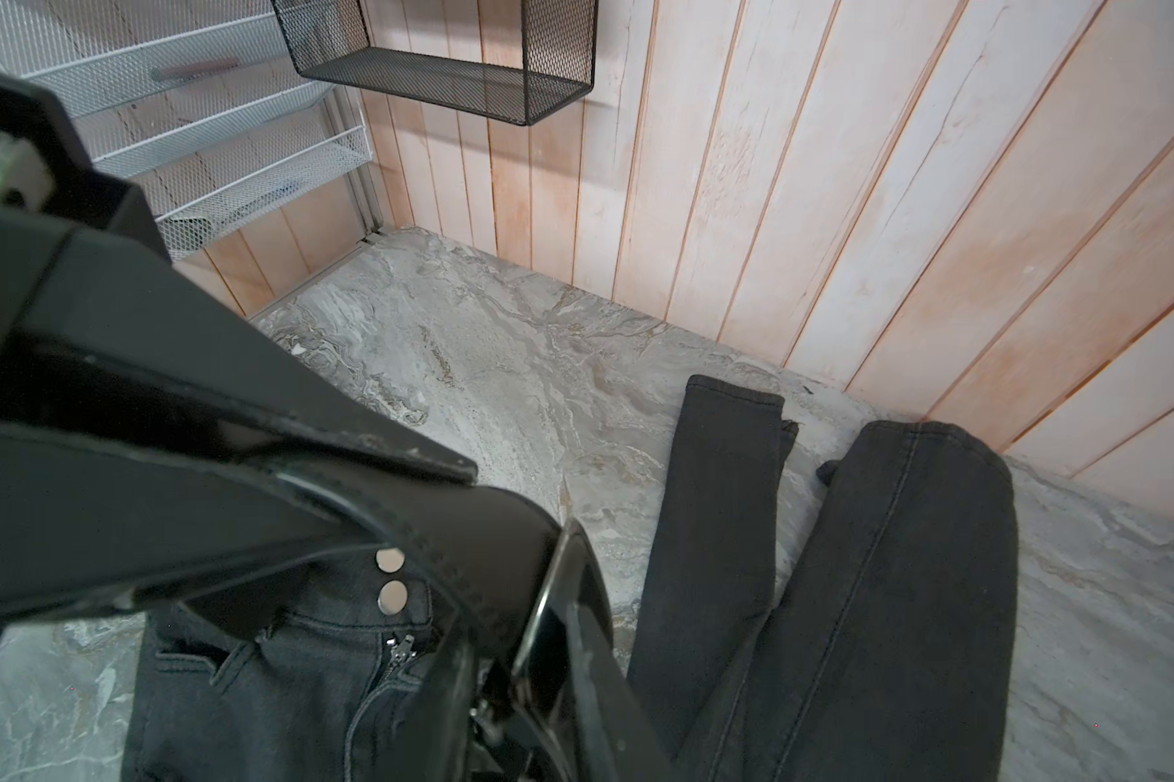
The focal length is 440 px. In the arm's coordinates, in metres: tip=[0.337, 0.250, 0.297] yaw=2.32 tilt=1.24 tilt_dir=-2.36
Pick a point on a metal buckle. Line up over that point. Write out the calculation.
Metal buckle: pixel (552, 595)
Going straight down, the gripper lands at: (555, 776)
Error right in the picture ≈ 0.005 m
Error up in the picture ≈ 0.002 m
Picture right, in the arm's axes = (cos(yaw), sin(yaw)) = (cos(2.32), sin(2.32)) = (-0.681, 0.732)
Picture up, in the arm's axes = (-sin(yaw), cos(yaw)) = (-0.732, -0.681)
Move = error right × picture right + error up × picture up = 0.005 × (-0.681, 0.732) + 0.002 × (-0.732, -0.681) = (-0.005, 0.002) m
Target = tip + move = (0.337, 0.250) + (-0.005, 0.002) = (0.332, 0.252) m
Distance to move = √((-0.005)² + 0.002²) = 0.005 m
Lined up before moving (within 0.02 m)? 0.005 < 0.02, so yes
